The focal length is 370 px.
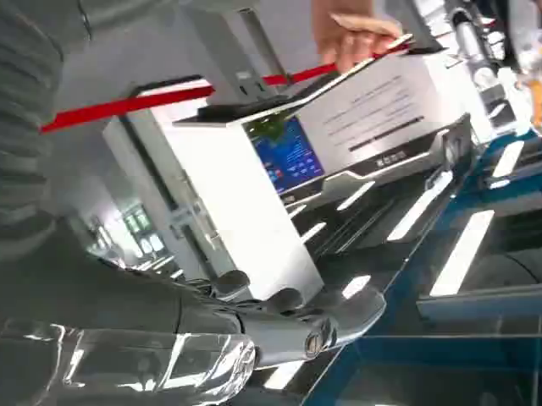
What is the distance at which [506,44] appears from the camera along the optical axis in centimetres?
157.4

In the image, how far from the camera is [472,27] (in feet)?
5.353

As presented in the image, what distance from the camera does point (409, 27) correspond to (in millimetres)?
3039

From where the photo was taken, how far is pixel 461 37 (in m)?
1.672
